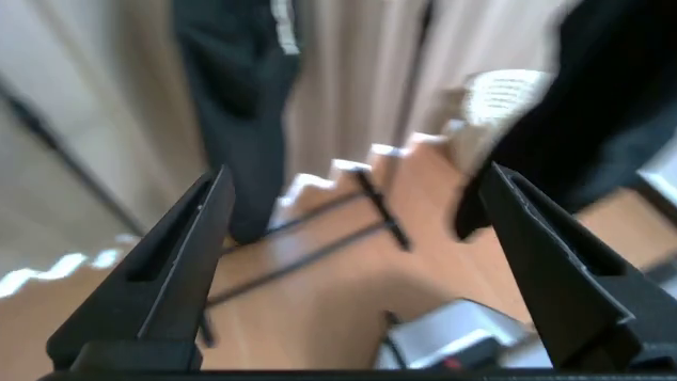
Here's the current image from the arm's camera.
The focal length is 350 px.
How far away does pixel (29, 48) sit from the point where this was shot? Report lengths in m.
0.594 meters
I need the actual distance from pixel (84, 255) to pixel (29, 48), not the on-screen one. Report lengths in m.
0.824 meters
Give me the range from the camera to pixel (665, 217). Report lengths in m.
1.334 meters
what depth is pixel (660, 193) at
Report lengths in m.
1.321 meters
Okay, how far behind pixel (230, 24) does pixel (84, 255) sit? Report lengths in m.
0.792 meters
